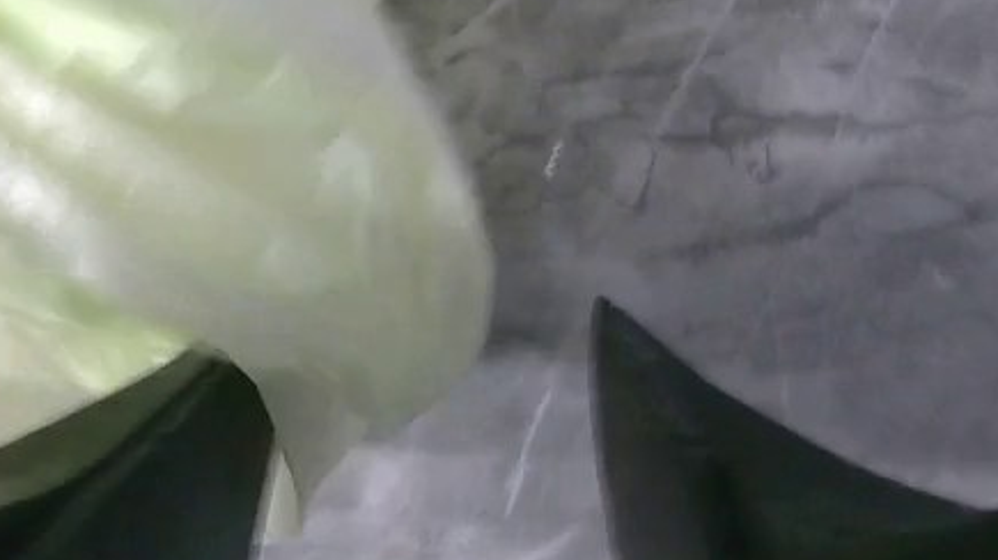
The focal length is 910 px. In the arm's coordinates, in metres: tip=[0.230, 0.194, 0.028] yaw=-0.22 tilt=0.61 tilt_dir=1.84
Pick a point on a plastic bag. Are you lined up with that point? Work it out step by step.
Plastic bag: pixel (95, 88)
Where the gripper would land if lowered straight down: (458, 298)
Offset right in the picture ≈ -0.058 m
Offset up in the picture ≈ 0.038 m
Picture right, in the arm's axes = (cos(yaw), sin(yaw)) = (cos(-0.22), sin(-0.22)) = (0.976, -0.218)
Picture up, in the arm's axes = (-sin(yaw), cos(yaw)) = (0.218, 0.976)
Move = offset right · picture right + offset up · picture up = -0.058 · (0.976, -0.218) + 0.038 · (0.218, 0.976) = (-0.048, 0.050) m
Goal = tip + move = (0.230, 0.194) + (-0.048, 0.050) = (0.182, 0.244) m
Distance to move = √((-0.048)² + 0.050²) = 0.069 m
Lined up (within 0.02 m)? 0.069 ≥ 0.02, so no
